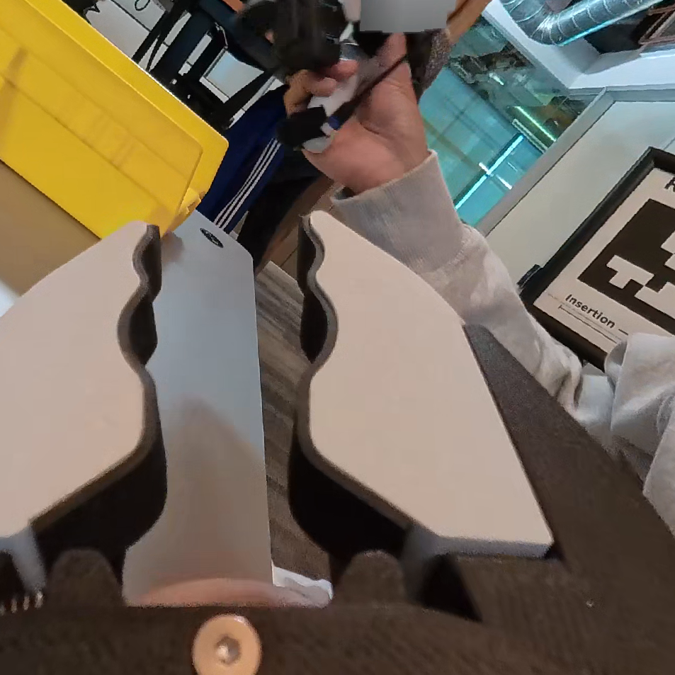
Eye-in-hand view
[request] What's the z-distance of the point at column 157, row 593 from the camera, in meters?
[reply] Around 0.197 m.
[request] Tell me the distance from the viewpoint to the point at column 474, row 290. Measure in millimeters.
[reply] Around 443 mm.
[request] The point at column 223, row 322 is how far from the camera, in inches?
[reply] Around 17.7 in.
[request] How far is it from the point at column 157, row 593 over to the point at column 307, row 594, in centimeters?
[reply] Around 15.8 cm.
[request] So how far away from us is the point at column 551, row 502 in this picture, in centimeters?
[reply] Around 7.6 cm.
